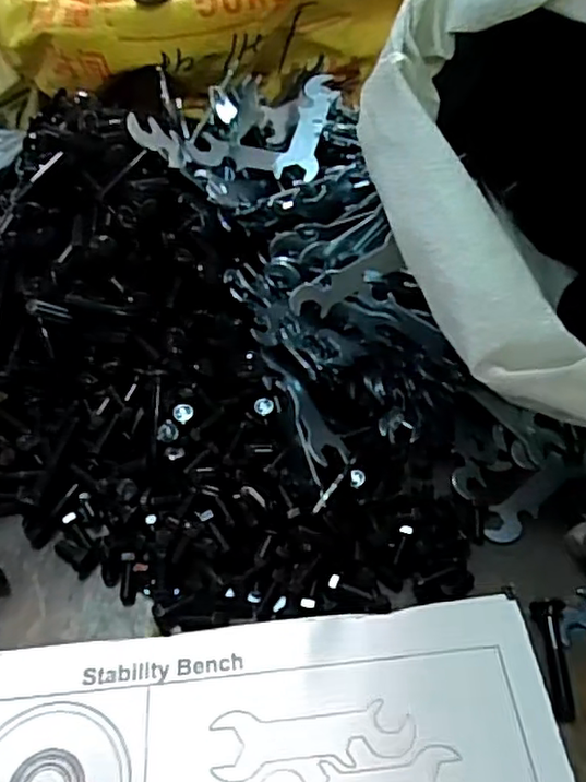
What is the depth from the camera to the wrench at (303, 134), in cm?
47.8
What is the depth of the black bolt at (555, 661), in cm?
37.4
